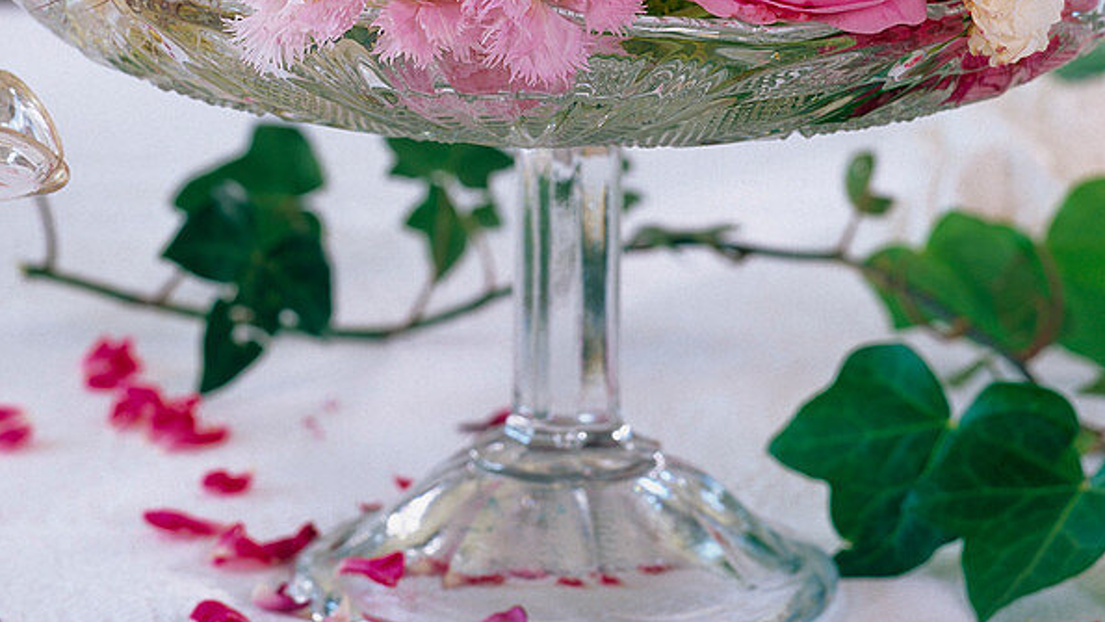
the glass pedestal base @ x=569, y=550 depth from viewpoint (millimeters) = 849
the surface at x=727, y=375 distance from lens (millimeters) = 1041
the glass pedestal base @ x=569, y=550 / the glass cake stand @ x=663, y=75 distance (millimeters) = 168
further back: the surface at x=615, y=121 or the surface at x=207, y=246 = surface at x=207, y=246
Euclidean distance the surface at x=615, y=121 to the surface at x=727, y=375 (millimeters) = 304
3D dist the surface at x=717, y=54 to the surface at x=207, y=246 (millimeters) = 311
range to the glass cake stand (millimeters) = 744
